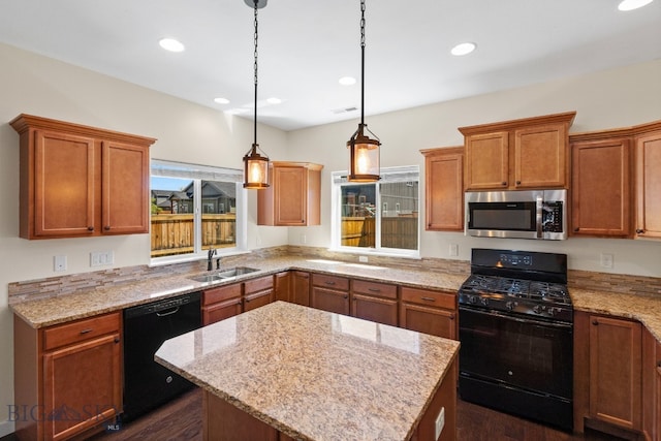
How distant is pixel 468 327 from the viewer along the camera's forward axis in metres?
2.62

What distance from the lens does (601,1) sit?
182cm

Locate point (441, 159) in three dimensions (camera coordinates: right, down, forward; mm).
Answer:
(1112, -610, 3186)

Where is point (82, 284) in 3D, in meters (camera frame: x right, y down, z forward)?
(-2.08, 0.54, 2.66)

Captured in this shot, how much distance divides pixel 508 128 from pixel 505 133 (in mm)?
47

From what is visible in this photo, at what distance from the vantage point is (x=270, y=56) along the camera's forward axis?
2492 millimetres

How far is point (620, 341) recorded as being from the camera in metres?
2.16

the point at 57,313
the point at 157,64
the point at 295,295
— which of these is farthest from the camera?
the point at 295,295

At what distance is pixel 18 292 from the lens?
2352 millimetres

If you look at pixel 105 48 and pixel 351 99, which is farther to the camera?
pixel 351 99

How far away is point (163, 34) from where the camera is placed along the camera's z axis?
218cm

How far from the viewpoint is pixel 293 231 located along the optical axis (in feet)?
15.5

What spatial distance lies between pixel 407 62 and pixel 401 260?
6.92ft

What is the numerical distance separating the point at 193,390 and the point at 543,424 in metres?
2.83

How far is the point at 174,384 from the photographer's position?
2621 mm

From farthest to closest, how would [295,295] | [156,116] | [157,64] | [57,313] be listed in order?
[295,295], [156,116], [157,64], [57,313]

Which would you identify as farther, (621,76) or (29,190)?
(621,76)

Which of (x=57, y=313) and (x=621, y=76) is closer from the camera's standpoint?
(x=57, y=313)

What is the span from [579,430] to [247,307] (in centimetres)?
289

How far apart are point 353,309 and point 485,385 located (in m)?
1.34

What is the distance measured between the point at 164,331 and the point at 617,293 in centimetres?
372

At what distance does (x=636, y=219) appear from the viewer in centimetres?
234

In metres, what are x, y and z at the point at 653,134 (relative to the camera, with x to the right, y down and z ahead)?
(2.26, -0.60, 2.23)
